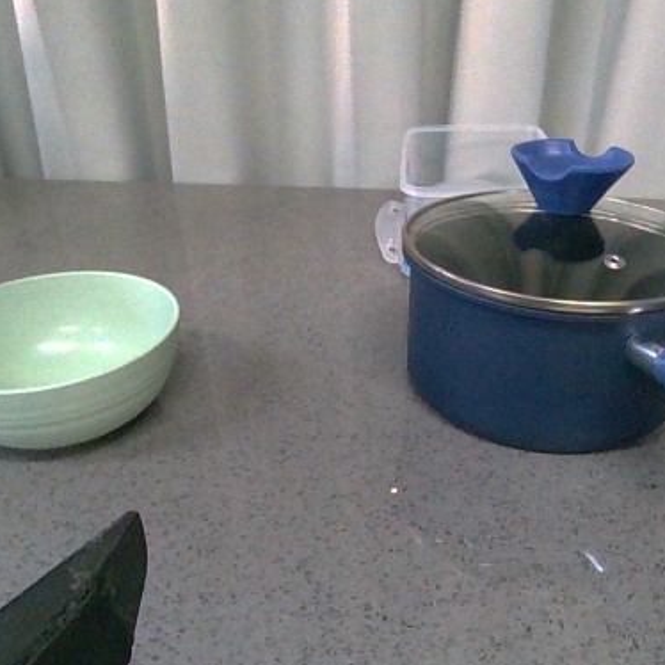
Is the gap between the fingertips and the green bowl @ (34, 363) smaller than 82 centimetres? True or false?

true

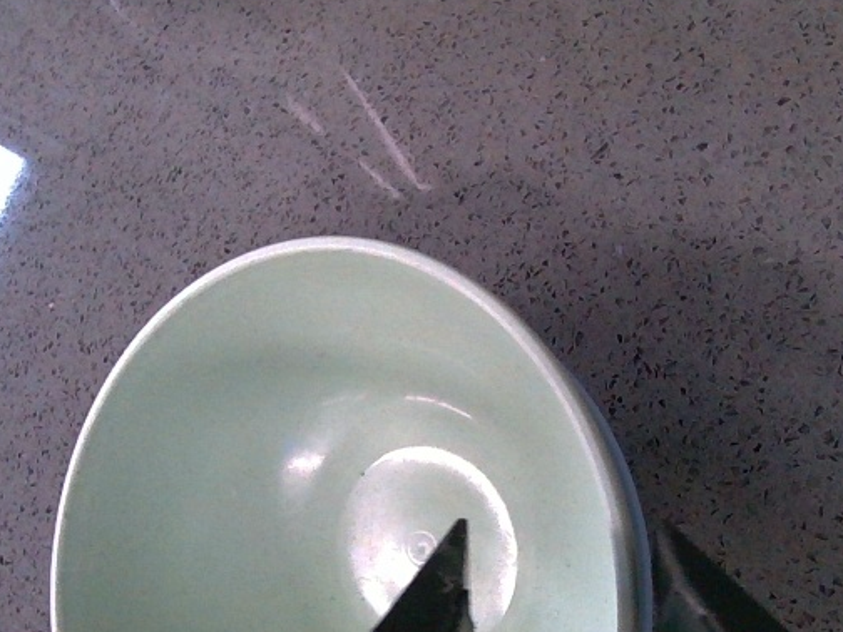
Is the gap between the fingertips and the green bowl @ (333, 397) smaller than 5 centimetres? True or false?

false

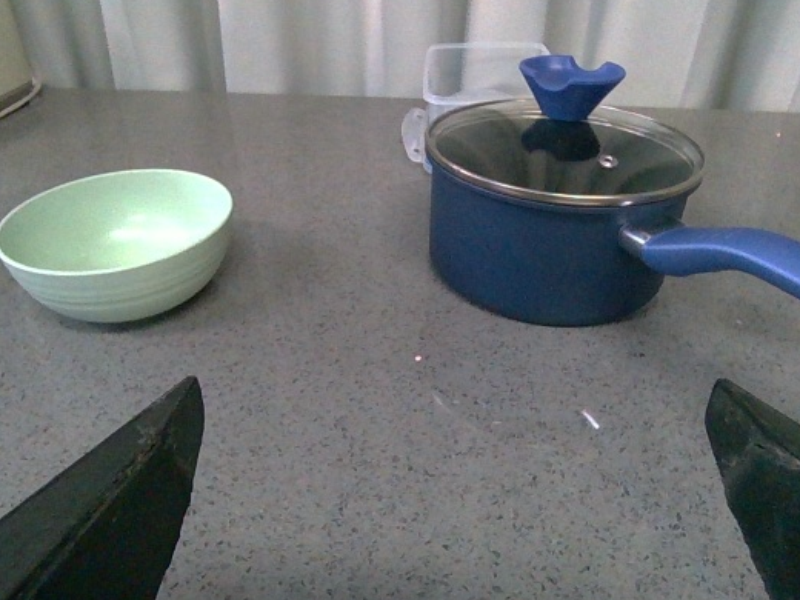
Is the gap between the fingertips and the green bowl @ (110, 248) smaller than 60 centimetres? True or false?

true

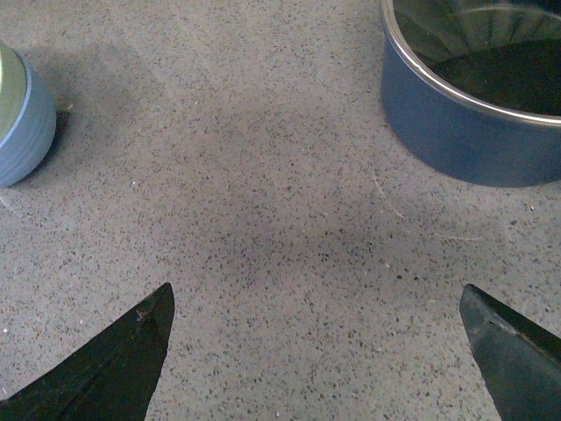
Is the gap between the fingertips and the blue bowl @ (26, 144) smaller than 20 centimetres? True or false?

false

